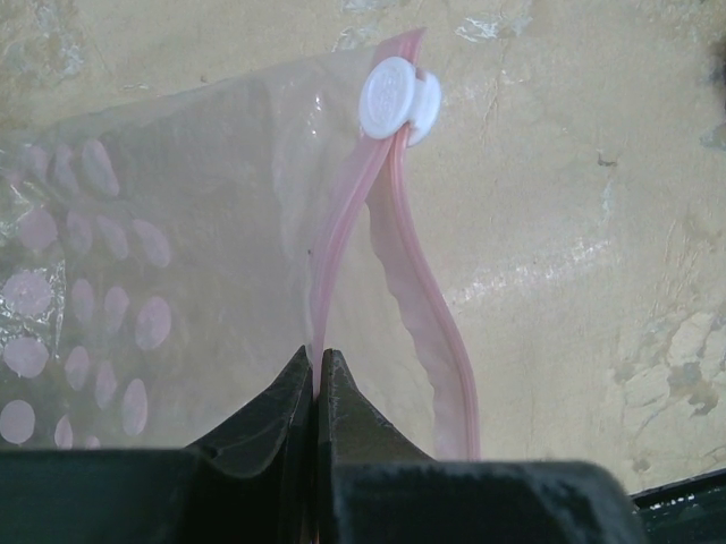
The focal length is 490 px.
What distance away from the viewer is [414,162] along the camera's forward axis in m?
0.309

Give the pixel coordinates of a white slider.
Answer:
(393, 99)

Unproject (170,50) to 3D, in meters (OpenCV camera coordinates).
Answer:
(-0.114, -0.131, 0.285)

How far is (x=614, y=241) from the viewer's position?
32.9 centimetres

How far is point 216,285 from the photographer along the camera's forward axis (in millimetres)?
329

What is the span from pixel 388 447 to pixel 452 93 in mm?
266

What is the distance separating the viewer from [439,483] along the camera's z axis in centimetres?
3.2

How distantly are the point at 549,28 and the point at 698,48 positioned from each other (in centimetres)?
9.3

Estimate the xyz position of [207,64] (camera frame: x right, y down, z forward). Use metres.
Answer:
(-0.093, -0.124, 0.288)

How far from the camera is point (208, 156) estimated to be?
306 mm

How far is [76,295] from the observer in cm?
31.7

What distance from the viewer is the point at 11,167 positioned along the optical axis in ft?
0.962

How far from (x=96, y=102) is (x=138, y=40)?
0.045 m

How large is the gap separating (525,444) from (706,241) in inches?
7.36

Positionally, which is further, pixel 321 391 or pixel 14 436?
pixel 14 436

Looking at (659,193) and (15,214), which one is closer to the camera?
(15,214)

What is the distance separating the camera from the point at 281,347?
0.339 m

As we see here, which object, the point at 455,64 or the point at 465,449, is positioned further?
the point at 465,449
